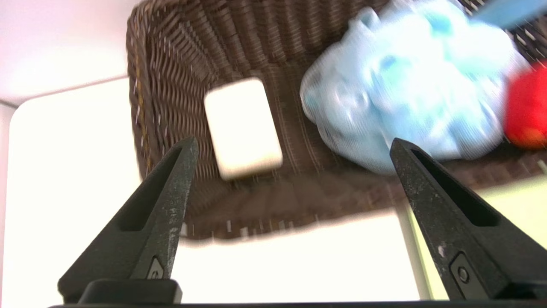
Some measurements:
Q1. To pick up the white soap bar, how wide is it across (meters)? Digits only.
A1. 0.064

Q2. What is the longest dimension of the white soap bar (meters)? Digits only.
A2. 0.098

